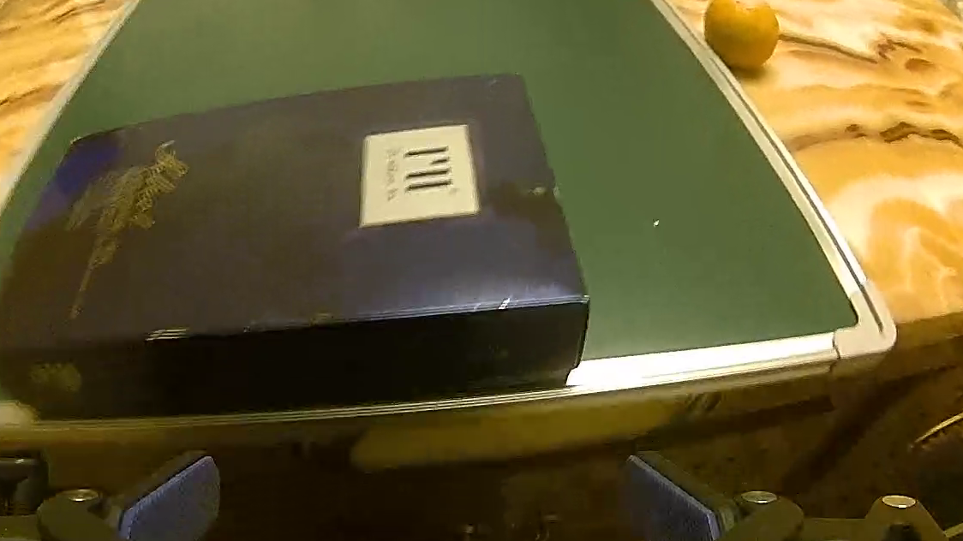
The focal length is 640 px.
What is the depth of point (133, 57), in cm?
54.7
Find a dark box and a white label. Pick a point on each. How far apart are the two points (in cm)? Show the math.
Dark box: pixel (366, 243), depth ≈ 25.9 cm
White label: pixel (418, 173), depth ≈ 28.3 cm
Gap across the image ≈ 4.0 cm
Depth gap = 28.3 - 25.9 = 2.4 cm
Distance = √(gap across the image² + depth gap²) = √(4.0² + 2.4²) = 4.7 cm
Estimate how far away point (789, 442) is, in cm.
43.6
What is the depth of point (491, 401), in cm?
27.4
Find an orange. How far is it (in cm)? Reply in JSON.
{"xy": [742, 26], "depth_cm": 42.2}
